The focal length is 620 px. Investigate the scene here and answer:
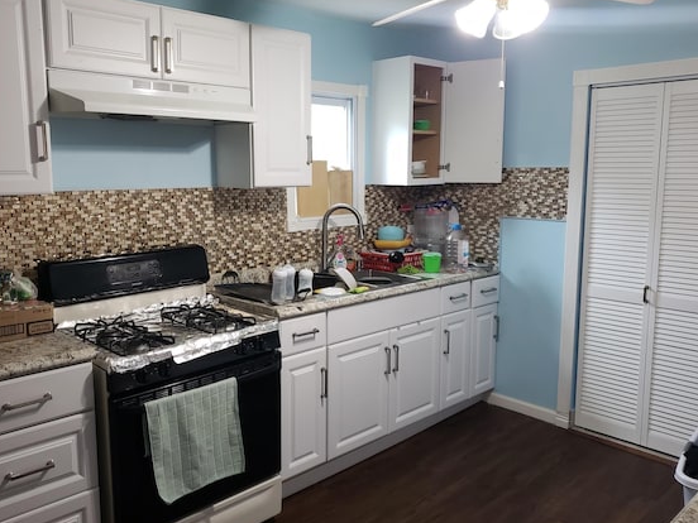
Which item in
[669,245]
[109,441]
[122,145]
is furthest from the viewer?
[669,245]

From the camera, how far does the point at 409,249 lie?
403cm

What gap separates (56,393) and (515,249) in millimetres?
2781

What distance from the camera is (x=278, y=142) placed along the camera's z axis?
2.96 metres

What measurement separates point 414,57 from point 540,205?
1.16 m

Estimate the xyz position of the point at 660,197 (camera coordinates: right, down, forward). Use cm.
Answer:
(162, -33, 325)

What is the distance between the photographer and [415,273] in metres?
3.70

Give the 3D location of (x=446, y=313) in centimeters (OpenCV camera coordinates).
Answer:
(57, 30, 360)

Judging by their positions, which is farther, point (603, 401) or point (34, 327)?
point (603, 401)

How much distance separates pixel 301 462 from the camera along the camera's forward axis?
288cm

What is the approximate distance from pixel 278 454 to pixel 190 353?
71cm

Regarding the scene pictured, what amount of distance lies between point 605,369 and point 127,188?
9.10ft

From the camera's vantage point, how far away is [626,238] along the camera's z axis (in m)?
3.41

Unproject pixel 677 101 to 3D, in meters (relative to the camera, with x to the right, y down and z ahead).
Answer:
(1.66, -0.81, 3.15)

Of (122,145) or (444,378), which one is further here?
(444,378)

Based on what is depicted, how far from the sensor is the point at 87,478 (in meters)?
2.15

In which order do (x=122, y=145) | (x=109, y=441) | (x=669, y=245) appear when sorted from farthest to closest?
(x=669, y=245)
(x=122, y=145)
(x=109, y=441)

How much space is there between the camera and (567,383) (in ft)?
12.2

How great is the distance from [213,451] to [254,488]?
1.15ft

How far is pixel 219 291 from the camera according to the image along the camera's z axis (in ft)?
10.0

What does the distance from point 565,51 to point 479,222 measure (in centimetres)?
114

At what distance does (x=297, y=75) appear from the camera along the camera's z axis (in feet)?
9.85

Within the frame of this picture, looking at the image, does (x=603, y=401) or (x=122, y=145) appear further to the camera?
(x=603, y=401)
